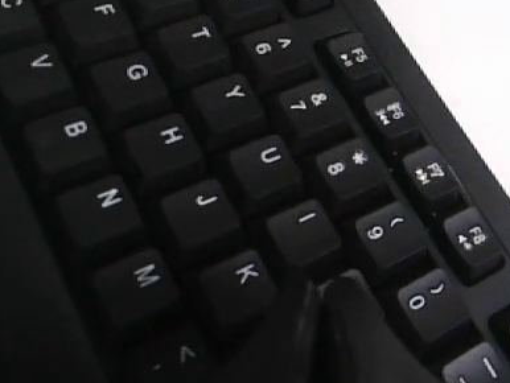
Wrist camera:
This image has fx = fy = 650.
> How far do the fingertips need to slide left or right to match up with the keyboard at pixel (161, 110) in centimeters? Number only. Use signs: + is right.
-3.7
> How much approach distance remains between the fingertips and the keyboard in centimeters? Number only.
5.2
